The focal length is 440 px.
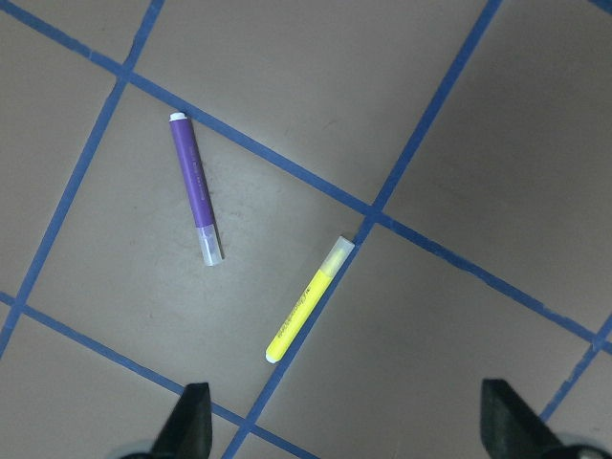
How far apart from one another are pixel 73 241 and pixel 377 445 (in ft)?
1.137

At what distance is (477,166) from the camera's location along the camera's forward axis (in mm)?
381

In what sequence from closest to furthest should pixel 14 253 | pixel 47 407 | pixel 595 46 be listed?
1. pixel 595 46
2. pixel 14 253
3. pixel 47 407

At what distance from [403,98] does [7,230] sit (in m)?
0.371

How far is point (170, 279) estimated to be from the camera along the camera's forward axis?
0.407 m

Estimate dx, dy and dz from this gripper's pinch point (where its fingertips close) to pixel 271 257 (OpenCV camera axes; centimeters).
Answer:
(-4.6, -3.4, 24.0)

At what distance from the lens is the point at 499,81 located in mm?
368

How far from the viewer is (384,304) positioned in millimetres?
407

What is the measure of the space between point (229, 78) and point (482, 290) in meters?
0.290

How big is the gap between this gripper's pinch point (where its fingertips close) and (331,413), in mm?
294

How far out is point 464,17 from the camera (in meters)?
0.359

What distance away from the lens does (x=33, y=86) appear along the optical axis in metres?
0.376

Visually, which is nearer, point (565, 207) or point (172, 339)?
point (565, 207)

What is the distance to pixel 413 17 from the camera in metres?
0.360

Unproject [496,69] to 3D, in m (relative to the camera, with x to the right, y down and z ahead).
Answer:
(0.155, -0.134, 0.366)

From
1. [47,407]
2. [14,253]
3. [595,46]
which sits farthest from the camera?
[47,407]

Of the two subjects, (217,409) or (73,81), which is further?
(217,409)

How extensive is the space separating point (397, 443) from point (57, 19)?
0.488 m

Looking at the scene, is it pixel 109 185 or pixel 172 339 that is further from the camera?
pixel 172 339

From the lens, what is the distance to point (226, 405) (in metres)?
0.430

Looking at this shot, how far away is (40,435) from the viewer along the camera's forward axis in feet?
1.446

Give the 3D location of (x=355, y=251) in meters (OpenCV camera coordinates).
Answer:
(0.042, 0.018, 0.398)

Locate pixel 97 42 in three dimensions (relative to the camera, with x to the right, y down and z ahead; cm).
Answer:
(-17.6, -15.7, 36.9)

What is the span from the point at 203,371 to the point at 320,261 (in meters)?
0.156

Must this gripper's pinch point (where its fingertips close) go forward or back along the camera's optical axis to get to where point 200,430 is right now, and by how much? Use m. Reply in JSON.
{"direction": "back", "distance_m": 0.029}

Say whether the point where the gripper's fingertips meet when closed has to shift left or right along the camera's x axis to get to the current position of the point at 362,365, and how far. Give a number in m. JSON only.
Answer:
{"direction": "right", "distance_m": 0.039}

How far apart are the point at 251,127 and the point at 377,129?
108mm
